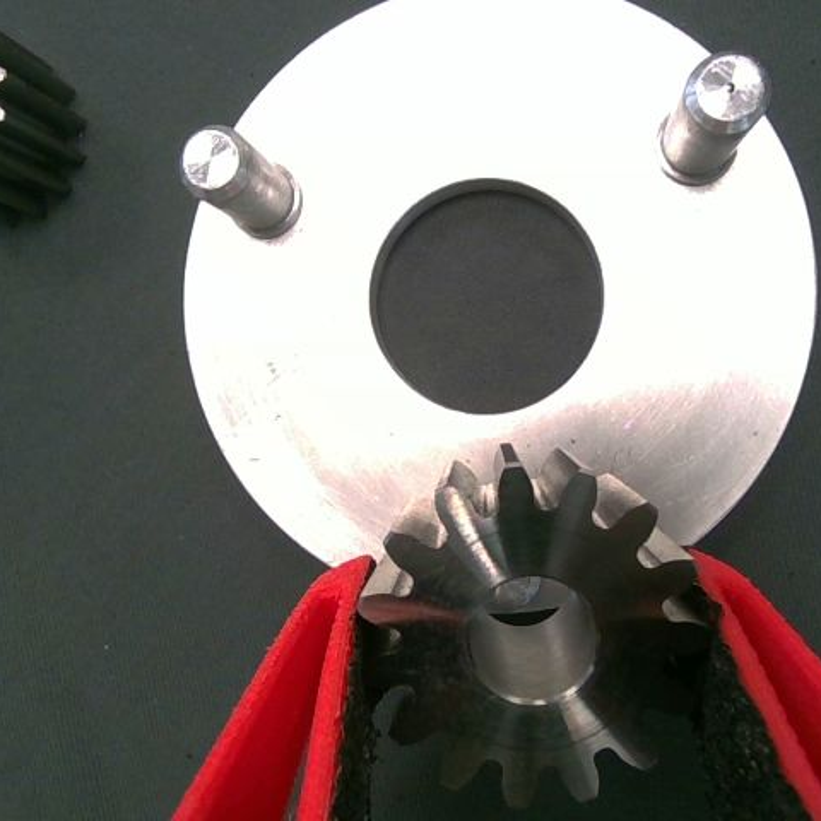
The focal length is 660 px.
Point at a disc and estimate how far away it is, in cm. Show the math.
Position in the image: (322, 428)
Opposite edges: (184, 292), (812, 256)
Size in pixels = sqrt((812 - 184)^2 + (292 - 256)^2) = 629 px
True size ≈ 13.5 cm
Depth = focal length * true size / size in pixels = 660 * 13.5 / 629 = 14.2 cm
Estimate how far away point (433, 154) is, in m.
0.142
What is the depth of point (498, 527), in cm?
7.8
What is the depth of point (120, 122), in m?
0.155
